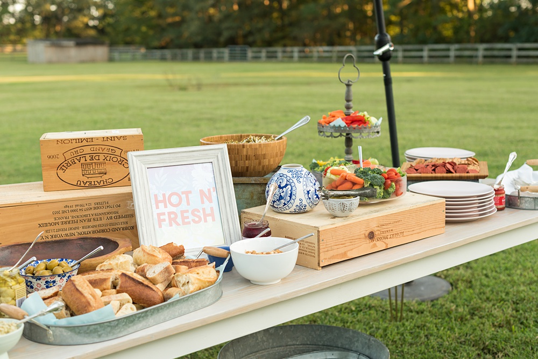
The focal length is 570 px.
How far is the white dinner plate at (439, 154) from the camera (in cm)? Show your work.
Endpoints: (404, 156), (474, 152)
Actual size ≈ 34.1 cm
Apparent size = √((474 - 404)² + (156 - 152)²) = 70 px
Depth = focal length · actual size / apparent size = 570 · 34.1 / 70 = 277.7 cm
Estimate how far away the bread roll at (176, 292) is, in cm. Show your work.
Endpoints: (164, 300), (185, 293)
Actual size ≈ 5.6 cm
Apparent size = √((185 - 164)² + (300 - 293)²) = 22 px
Depth = focal length · actual size / apparent size = 570 · 5.6 / 22 = 145.1 cm
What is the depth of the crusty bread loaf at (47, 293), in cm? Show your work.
Endpoints: (38, 294), (60, 288)
Actual size ≈ 5.6 cm
Apparent size = √((60 - 38)² + (294 - 288)²) = 23 px
Depth = focal length · actual size / apparent size = 570 · 5.6 / 23 = 138.8 cm
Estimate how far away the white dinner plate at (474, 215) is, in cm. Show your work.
Endpoints: (445, 218), (495, 212)
Actual size ≈ 18.4 cm
Apparent size = √((495 - 445)² + (218 - 212)²) = 50 px
Depth = focal length · actual size / apparent size = 570 · 18.4 / 50 = 209.8 cm
